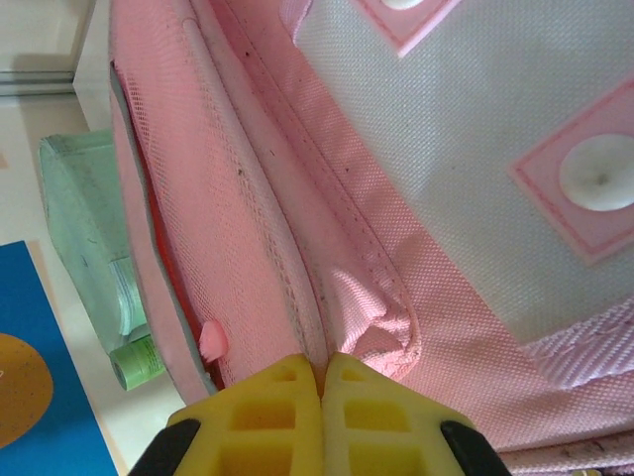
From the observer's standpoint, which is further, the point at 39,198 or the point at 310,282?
the point at 39,198

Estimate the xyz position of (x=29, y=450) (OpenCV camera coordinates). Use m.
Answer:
(-0.402, 0.299, 0.543)

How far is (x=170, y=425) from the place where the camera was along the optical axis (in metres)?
0.06

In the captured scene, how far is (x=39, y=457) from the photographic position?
0.55 metres

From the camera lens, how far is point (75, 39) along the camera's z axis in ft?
1.82

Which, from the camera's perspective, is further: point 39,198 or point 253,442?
point 39,198

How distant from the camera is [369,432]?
6.1 centimetres

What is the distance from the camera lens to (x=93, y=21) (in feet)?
1.59

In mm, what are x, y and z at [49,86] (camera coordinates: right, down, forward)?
(-430, -244, 622)

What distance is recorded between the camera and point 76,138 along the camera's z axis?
474 mm

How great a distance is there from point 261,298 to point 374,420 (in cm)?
4.6

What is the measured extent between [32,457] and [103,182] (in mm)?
412

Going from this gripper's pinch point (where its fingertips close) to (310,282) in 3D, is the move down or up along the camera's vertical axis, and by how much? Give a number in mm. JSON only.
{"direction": "up", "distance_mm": 23}

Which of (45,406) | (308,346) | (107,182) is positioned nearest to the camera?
(308,346)

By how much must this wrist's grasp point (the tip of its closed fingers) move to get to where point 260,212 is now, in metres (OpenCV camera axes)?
(-0.016, -0.040, 0.007)

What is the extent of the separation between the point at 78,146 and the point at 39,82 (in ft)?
0.83

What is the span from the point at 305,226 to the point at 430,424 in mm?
57

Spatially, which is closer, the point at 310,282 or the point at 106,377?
the point at 310,282

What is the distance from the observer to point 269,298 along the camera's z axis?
0.10 meters

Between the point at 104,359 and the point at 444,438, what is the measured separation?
26.95 inches

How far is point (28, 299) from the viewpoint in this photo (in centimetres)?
57.4

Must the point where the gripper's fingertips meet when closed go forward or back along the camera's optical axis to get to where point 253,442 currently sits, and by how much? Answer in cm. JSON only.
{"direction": "back", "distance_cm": 3.5}

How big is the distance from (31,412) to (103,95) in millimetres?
460

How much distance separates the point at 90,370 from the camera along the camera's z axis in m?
0.60

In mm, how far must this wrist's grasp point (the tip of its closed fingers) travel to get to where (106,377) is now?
647

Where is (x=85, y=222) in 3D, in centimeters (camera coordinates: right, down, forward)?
(-25.9, -1.7, 43.6)

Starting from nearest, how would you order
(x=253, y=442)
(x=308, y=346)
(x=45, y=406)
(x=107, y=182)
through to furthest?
(x=253, y=442), (x=308, y=346), (x=107, y=182), (x=45, y=406)
